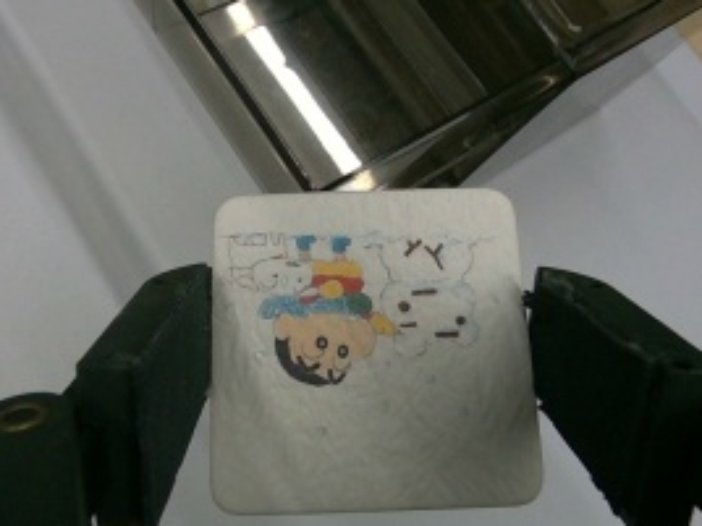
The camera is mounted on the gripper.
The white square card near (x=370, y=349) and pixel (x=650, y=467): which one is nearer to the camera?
pixel (x=650, y=467)

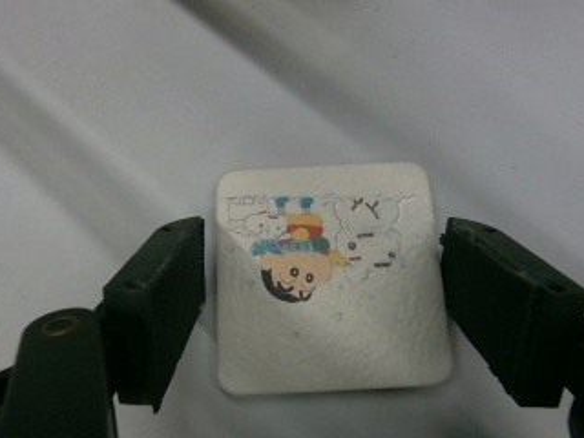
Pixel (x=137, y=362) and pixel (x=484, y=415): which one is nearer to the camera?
pixel (x=137, y=362)

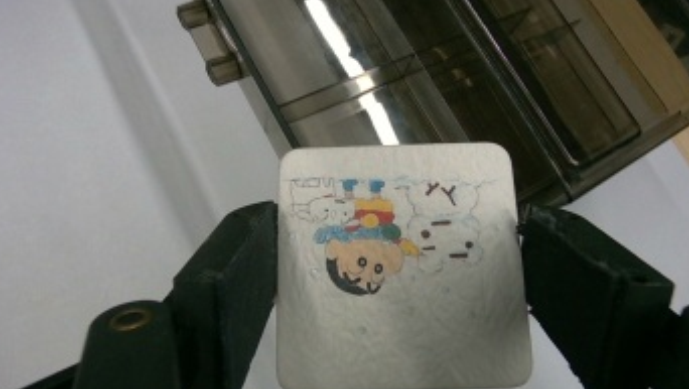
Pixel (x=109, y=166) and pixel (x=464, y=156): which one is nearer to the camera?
pixel (x=464, y=156)

